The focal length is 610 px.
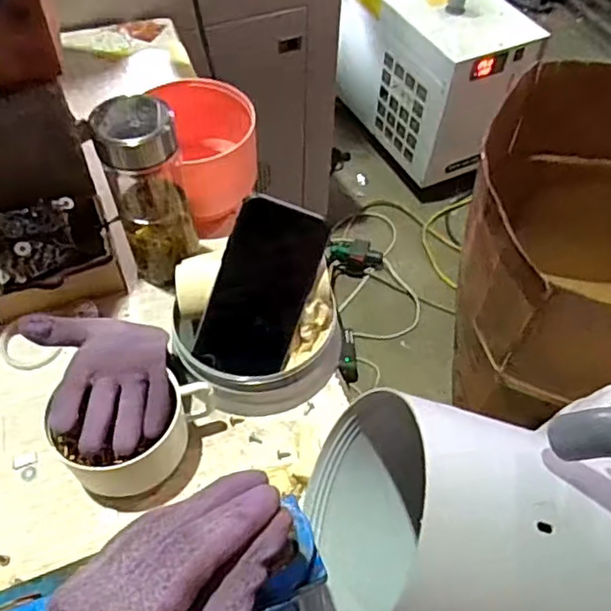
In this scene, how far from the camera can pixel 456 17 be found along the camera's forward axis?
1476 millimetres

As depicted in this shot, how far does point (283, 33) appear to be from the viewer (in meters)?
1.159

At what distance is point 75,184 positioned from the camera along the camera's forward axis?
0.661 meters

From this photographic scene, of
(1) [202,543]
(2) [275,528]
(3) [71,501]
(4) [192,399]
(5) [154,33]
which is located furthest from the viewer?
(5) [154,33]

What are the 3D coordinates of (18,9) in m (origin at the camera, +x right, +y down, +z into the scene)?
(-0.239, -0.247, 0.521)

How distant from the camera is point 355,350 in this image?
142.0 centimetres

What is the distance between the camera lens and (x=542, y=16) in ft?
8.290

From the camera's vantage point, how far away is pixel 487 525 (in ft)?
0.997

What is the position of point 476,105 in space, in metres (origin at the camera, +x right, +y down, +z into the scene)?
(0.430, -0.502, 1.537)

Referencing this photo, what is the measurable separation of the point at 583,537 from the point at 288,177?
1.169 m

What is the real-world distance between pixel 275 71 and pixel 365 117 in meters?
0.651

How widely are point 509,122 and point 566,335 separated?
1.847ft

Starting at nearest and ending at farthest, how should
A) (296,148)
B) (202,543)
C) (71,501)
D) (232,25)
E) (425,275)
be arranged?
1. (202,543)
2. (71,501)
3. (232,25)
4. (296,148)
5. (425,275)

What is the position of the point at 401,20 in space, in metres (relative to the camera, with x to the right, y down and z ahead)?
(0.232, -0.687, 1.484)

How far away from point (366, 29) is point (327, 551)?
149.2cm

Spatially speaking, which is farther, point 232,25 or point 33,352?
point 232,25

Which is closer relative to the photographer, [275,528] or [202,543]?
[202,543]

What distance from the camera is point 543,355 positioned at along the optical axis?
0.957 meters

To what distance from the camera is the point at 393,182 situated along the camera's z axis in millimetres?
1797

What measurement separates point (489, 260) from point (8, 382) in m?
0.694

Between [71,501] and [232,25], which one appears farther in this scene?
[232,25]

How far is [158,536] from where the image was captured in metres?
0.255

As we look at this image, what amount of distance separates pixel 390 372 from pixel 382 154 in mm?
770
